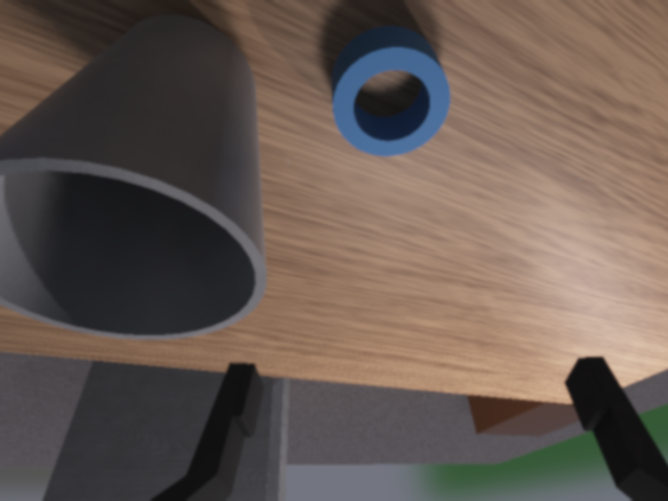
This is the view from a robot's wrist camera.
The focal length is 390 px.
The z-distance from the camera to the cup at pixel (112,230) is 14.7 centimeters.
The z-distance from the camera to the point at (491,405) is 238.5 centimeters.
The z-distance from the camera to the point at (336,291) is 29.8 centimeters.
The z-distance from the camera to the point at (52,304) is 12.6 centimeters.
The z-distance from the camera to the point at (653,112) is 18.4 centimeters.
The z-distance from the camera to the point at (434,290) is 30.3 centimeters.
